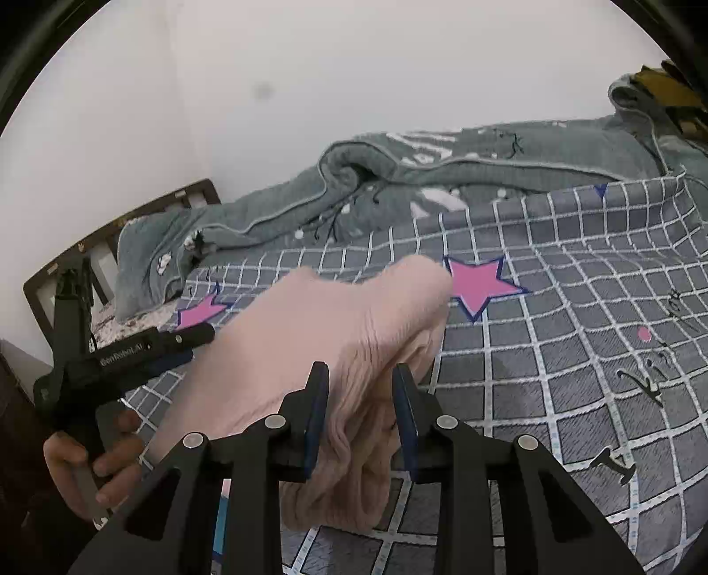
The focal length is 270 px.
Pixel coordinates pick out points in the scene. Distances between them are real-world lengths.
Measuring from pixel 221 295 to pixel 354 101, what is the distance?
2.284 feet

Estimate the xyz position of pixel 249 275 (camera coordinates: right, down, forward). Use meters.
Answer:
(-0.213, -0.051, 0.499)

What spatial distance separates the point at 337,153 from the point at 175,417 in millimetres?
480

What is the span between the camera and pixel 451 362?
0.696 feet

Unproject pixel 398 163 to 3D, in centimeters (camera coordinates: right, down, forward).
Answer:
(6.8, -24.3, 43.5)

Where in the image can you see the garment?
[328, 336]

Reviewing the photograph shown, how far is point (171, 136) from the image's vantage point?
2.839ft

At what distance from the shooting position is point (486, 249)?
350 mm

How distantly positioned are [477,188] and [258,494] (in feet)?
1.474

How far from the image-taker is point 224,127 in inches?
35.04

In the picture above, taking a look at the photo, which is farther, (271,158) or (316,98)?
(271,158)

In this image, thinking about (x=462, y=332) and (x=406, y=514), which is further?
(x=462, y=332)

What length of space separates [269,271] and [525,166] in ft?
1.569

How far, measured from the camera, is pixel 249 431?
0.070m

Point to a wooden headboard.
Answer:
[111, 248]

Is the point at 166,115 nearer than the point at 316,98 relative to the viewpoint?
No

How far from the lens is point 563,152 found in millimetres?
299

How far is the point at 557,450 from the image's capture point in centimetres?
10.5

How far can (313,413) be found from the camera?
8.4 cm
